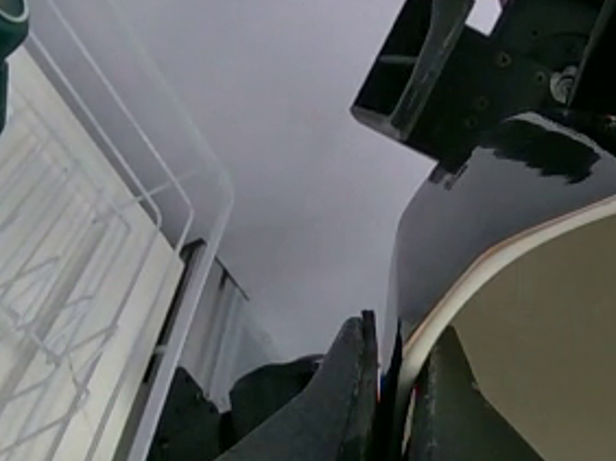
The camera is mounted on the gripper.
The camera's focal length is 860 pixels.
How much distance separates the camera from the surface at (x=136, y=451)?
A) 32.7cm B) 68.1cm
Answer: B) 68.1cm
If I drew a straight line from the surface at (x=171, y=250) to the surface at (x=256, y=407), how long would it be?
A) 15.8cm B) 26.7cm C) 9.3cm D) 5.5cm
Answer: B) 26.7cm
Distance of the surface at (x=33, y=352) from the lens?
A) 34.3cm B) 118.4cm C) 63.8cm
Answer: C) 63.8cm
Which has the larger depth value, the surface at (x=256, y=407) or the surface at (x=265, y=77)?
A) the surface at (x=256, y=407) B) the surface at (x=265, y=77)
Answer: B) the surface at (x=265, y=77)
